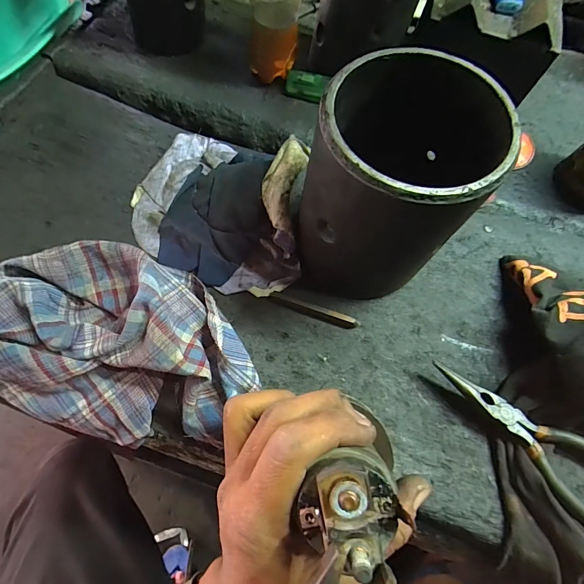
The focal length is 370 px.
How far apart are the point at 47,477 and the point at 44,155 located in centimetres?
38.0

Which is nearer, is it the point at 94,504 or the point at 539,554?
the point at 539,554

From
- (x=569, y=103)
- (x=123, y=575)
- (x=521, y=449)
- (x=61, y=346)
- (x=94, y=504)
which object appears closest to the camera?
(x=61, y=346)

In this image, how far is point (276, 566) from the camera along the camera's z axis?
164 millimetres

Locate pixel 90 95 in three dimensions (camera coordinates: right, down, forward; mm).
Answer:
(-204, -196, 366)

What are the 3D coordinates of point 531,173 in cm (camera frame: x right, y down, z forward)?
(23.7, -11.7, 40.1)

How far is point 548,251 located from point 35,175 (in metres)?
0.464

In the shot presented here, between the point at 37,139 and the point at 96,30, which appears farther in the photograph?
the point at 96,30

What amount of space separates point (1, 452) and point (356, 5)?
1.230 metres

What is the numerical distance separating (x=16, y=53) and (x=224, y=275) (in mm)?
374

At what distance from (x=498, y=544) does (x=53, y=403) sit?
0.309 meters

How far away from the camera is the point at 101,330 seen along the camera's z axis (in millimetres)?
232

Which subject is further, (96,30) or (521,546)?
(96,30)

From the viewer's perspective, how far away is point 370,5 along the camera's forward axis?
0.346 metres

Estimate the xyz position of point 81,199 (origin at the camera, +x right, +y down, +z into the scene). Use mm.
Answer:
(-189, -82, 318)

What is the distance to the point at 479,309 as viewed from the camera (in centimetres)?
32.1

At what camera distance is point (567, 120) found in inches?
17.79

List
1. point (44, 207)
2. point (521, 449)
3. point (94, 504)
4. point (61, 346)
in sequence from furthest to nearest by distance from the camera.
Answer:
1. point (94, 504)
2. point (44, 207)
3. point (521, 449)
4. point (61, 346)

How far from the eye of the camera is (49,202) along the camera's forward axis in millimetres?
310

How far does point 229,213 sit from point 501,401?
0.250 meters

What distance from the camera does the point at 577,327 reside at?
0.876 ft

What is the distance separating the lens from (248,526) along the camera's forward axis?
0.530ft

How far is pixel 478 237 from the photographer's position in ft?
1.156
